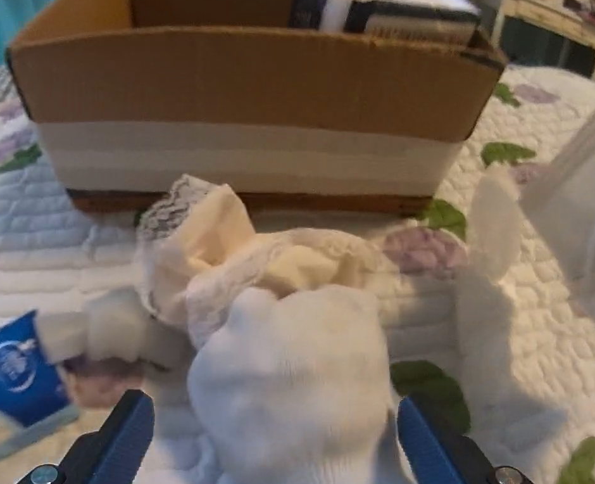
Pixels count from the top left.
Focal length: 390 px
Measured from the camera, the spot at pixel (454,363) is 165 millimetres away.
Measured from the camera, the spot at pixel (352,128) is 164 millimetres away.
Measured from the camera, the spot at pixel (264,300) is 118 millimetres away.
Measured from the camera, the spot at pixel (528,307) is 186 millimetres away.
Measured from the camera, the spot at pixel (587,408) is 142 millimetres away.
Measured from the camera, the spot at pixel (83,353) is 138 millimetres away.
